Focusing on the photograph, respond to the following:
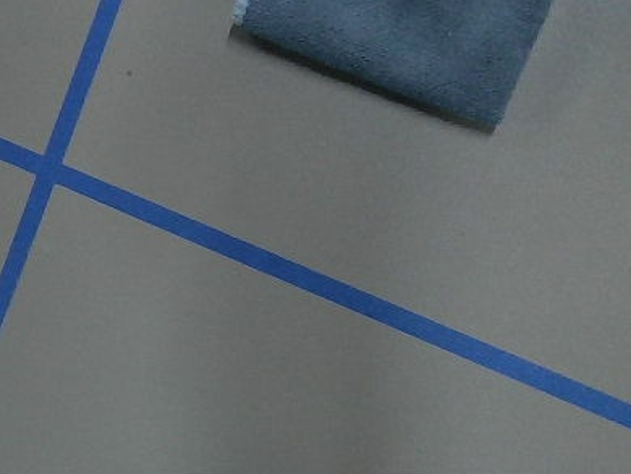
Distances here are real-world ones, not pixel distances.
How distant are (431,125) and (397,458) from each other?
151mm

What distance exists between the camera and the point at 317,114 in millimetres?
338

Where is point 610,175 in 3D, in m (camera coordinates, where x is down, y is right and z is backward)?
(-0.026, 0.124, -0.327)

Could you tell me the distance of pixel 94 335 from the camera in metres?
0.354

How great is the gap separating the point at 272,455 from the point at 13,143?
7.63 inches

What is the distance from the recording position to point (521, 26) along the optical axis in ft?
1.028

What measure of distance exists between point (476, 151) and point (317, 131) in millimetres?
70

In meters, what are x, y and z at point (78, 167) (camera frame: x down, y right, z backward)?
(-0.033, -0.113, -0.350)

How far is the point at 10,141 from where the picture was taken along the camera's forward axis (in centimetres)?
35.3

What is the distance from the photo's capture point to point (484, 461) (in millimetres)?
339

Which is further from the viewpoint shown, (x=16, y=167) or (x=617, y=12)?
(x=16, y=167)

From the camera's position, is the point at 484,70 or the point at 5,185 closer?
the point at 484,70

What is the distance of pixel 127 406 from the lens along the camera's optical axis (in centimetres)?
35.4

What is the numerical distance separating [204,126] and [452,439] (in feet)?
0.593

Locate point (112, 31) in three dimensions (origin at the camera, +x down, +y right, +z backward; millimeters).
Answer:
(-96, -95, -345)

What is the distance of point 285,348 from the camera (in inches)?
13.58

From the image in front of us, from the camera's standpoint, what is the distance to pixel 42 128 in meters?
0.351

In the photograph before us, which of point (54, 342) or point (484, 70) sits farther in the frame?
point (54, 342)

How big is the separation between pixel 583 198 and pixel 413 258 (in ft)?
0.248

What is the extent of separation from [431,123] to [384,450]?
0.487ft

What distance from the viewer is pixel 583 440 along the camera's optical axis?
1.096 ft
